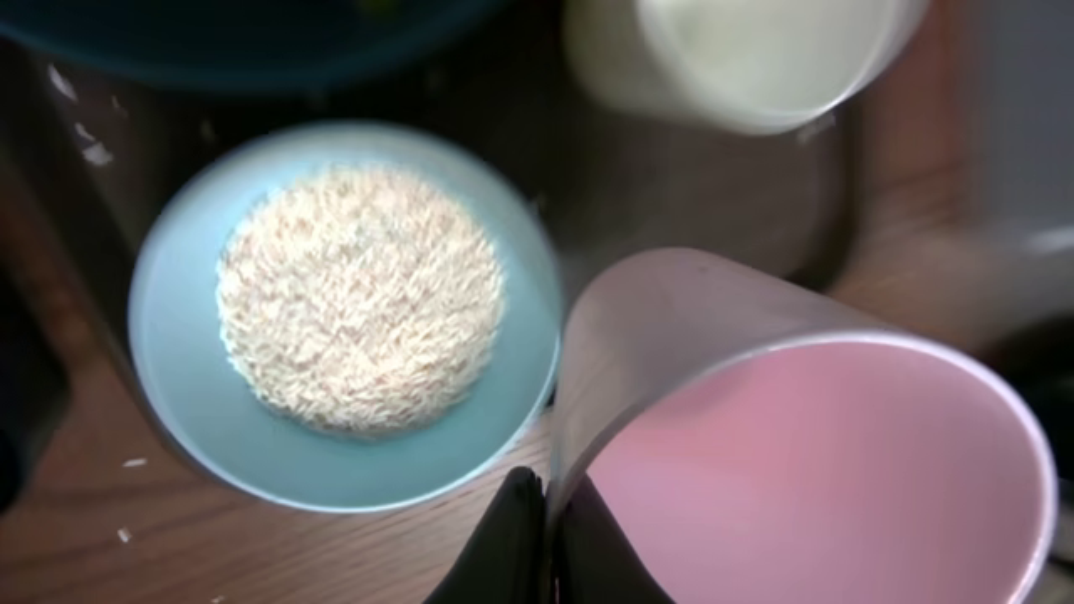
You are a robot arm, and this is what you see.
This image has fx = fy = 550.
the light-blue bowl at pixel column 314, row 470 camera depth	18.1 cm.
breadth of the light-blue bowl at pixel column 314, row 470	12.7 cm.
